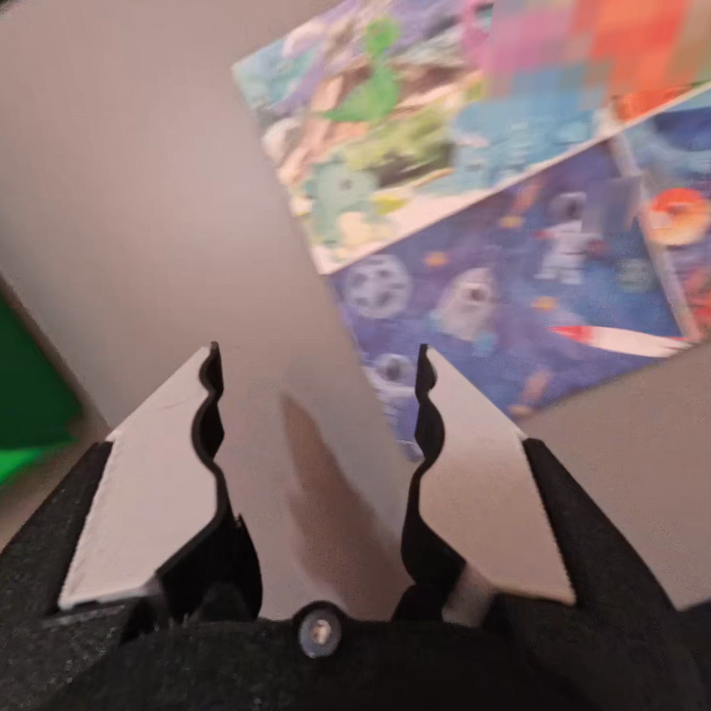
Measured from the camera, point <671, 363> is 8.6 inches away.
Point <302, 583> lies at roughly 8.6 inches from the camera.
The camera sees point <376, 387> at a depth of 8.5 inches.
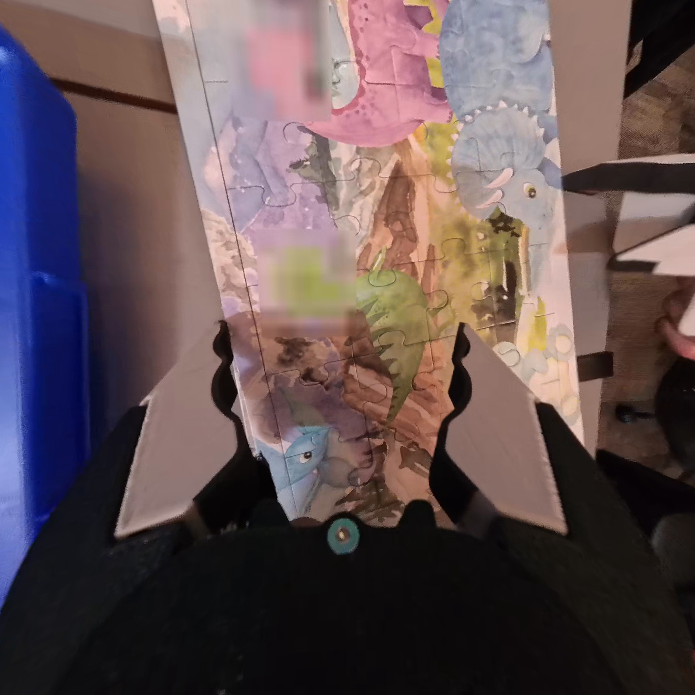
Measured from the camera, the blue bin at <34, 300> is 3.5 inches away.
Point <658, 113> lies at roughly 45.4 inches from the camera.
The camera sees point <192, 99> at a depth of 5.4 inches.
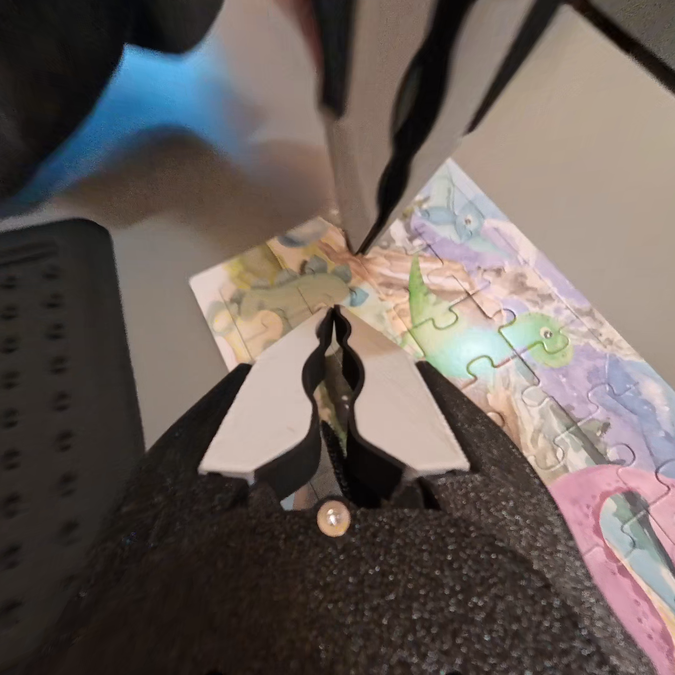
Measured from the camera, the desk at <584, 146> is 8.6 inches away.
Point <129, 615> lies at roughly 1.6 inches from the camera.
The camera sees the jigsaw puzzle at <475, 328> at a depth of 6.9 inches.
